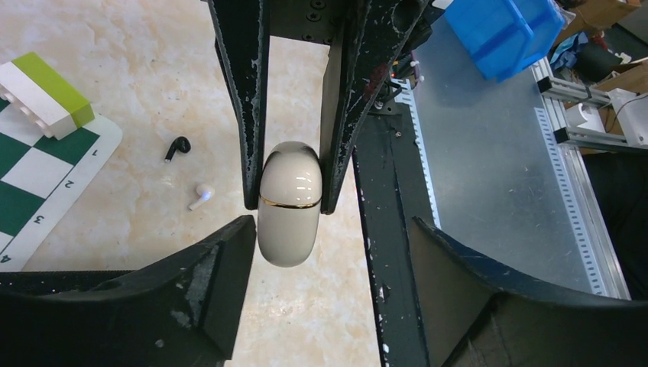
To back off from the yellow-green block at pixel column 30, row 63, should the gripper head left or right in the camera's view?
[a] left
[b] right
b
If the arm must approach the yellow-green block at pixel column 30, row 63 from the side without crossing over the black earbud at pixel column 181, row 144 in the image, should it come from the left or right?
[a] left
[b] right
a
